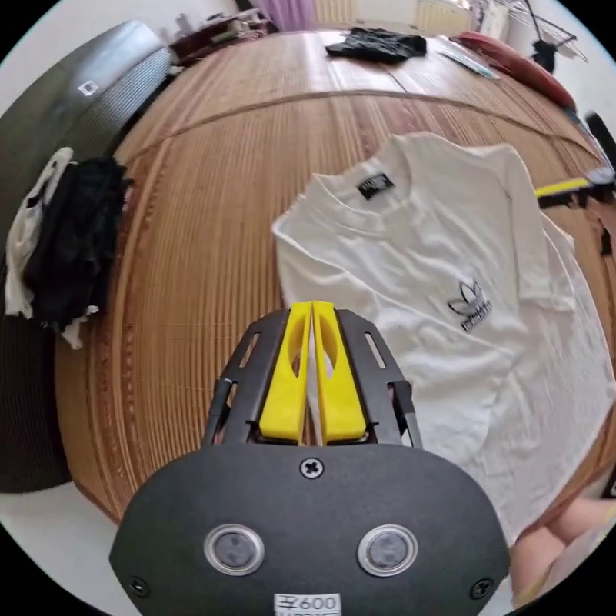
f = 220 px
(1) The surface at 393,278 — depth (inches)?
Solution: about 9 inches
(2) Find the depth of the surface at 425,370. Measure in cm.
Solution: about 22 centimeters
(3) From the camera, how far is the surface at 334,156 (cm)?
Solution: about 27 centimeters
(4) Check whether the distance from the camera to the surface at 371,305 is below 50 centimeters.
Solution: yes
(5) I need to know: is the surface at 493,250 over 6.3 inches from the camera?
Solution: yes
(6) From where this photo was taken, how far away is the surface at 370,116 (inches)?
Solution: about 11 inches
